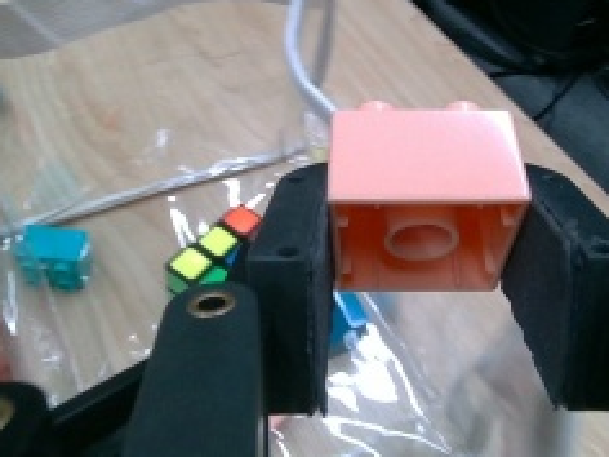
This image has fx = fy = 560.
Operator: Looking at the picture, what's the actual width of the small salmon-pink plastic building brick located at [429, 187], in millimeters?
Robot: Around 30mm.
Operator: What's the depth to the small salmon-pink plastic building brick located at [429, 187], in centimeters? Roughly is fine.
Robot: Around 9cm.
